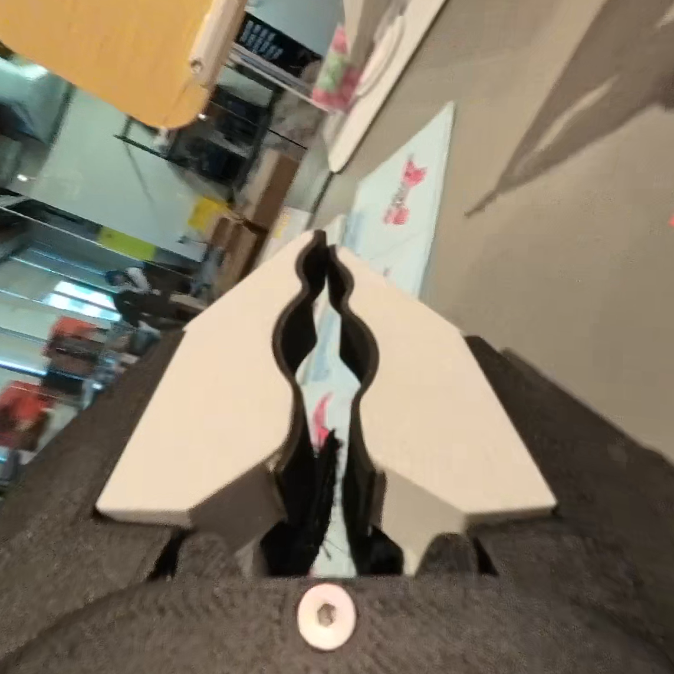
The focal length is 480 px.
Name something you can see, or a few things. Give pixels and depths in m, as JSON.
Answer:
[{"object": "grey table", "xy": [595, 340], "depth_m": 0.165}]

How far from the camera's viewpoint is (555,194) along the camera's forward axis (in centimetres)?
20.2

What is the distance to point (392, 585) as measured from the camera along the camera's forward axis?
0.056 m

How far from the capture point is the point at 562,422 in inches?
3.14

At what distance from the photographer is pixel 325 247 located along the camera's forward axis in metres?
0.133

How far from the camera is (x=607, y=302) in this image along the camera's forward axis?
16.5cm

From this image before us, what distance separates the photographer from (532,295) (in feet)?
0.642

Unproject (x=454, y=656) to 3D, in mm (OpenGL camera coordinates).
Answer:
(12, -31, -51)

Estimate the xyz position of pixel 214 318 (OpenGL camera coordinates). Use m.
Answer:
(-0.026, 0.005, -0.100)

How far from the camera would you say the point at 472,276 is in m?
0.234

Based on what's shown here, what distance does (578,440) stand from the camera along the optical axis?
7.7cm
